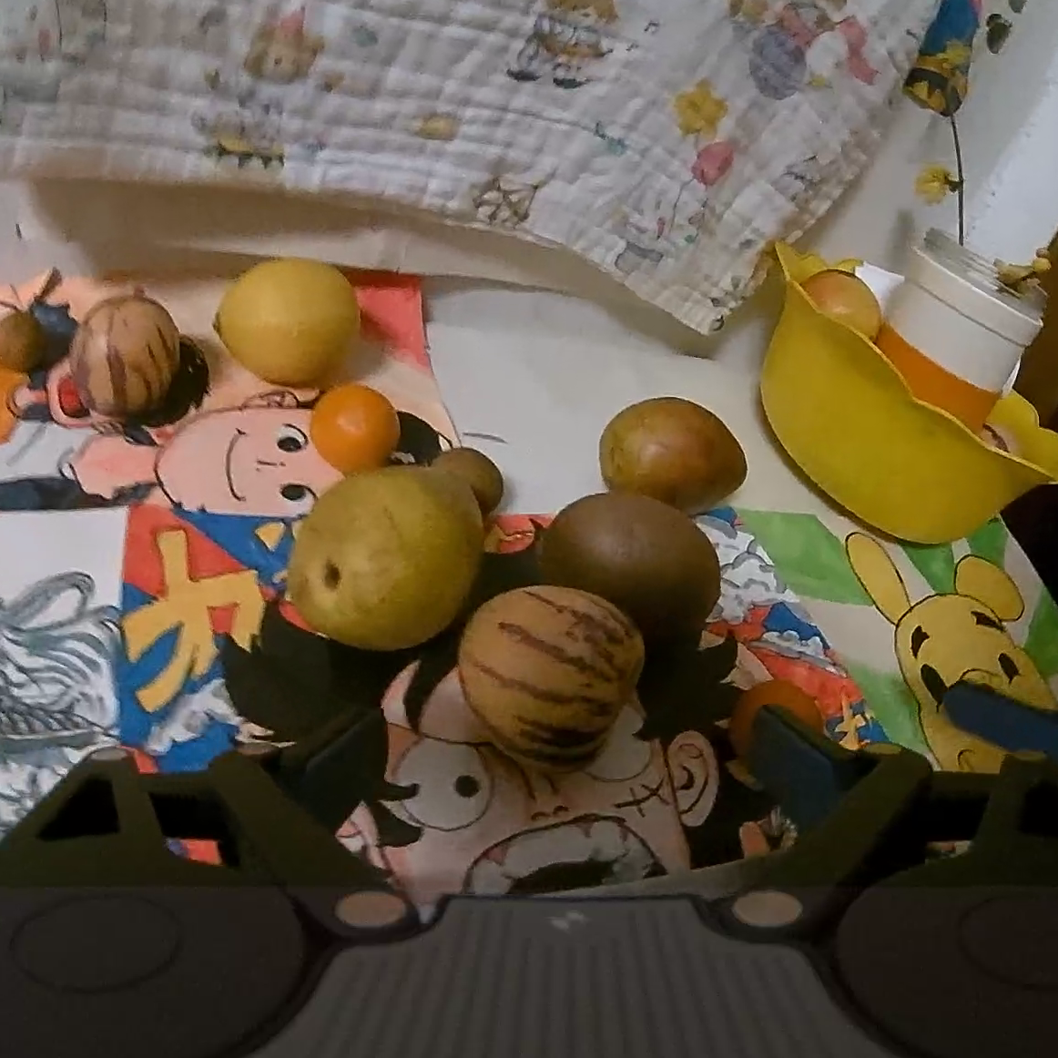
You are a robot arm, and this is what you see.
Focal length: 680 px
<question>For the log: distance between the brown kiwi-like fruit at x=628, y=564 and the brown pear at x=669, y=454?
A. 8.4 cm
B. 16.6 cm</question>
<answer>A</answer>
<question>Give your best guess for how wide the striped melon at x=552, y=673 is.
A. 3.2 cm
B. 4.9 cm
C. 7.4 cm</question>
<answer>B</answer>
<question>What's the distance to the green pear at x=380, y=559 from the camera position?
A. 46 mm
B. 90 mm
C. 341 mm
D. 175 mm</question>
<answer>D</answer>
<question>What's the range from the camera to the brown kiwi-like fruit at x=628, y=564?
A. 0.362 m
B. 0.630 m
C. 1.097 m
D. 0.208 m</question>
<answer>D</answer>
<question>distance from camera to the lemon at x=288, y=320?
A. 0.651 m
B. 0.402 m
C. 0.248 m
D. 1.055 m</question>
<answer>C</answer>
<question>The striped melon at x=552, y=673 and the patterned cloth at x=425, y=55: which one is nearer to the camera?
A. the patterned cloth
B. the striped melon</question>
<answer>B</answer>
